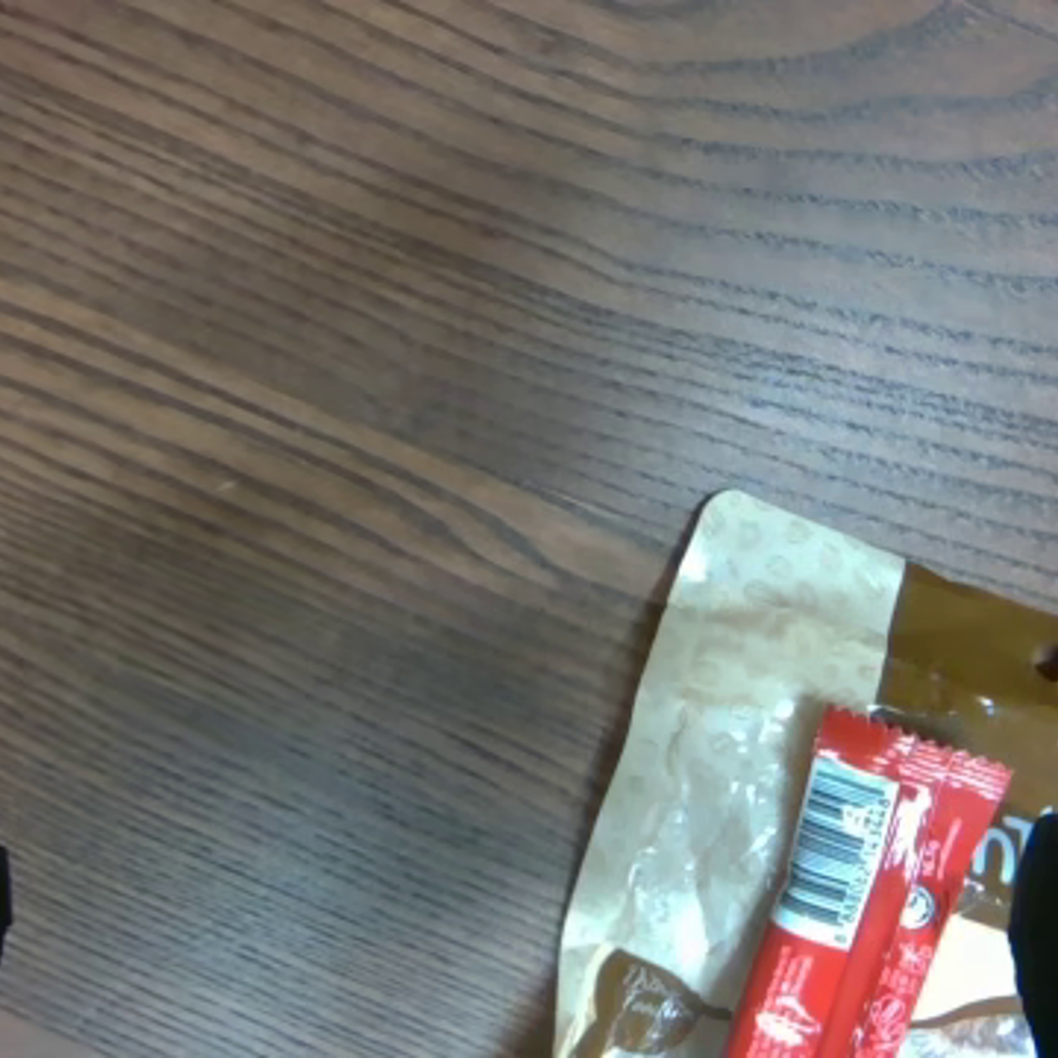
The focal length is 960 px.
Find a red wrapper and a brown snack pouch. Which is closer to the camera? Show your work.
Red wrapper: pixel (900, 797), depth ≈ 17.1 cm
Brown snack pouch: pixel (809, 627), depth ≈ 19.2 cm
Depths: 17.1 < 19.2
Closer: red wrapper
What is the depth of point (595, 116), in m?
0.192
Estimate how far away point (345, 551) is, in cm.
20.5
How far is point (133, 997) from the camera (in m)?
0.220
